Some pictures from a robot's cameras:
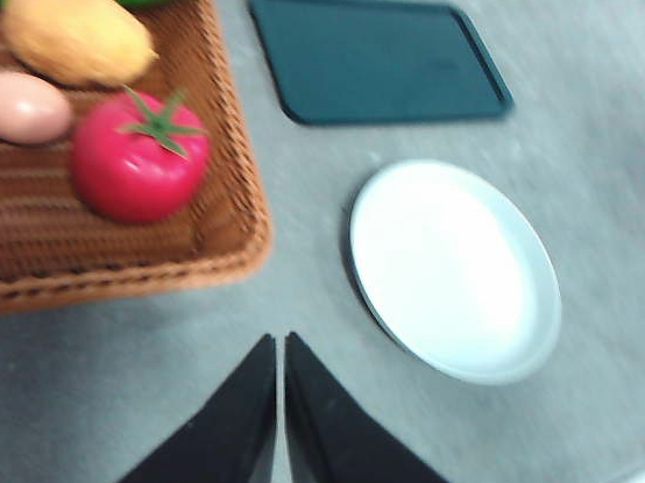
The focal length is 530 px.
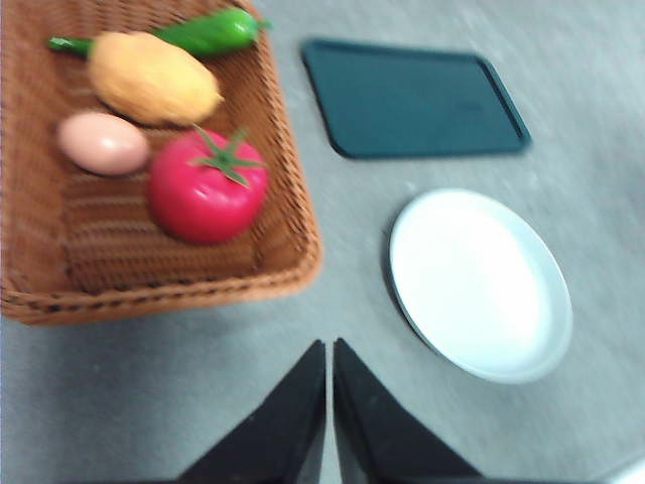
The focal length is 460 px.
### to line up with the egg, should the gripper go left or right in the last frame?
left

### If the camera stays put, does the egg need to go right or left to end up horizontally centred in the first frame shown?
right

